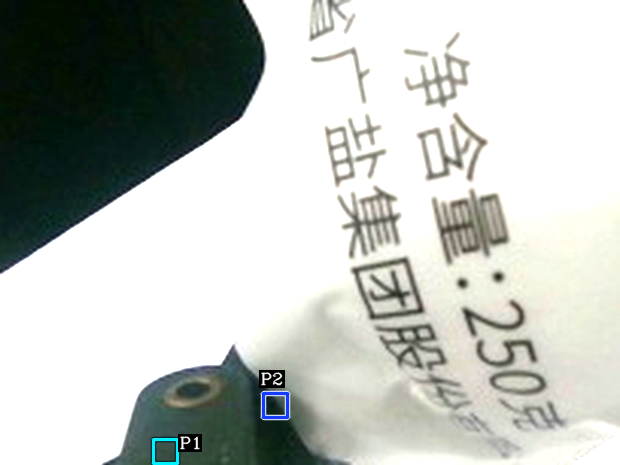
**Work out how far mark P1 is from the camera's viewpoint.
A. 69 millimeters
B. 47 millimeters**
A.

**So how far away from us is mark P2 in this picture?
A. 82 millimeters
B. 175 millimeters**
A.

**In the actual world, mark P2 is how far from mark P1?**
16 millimeters.

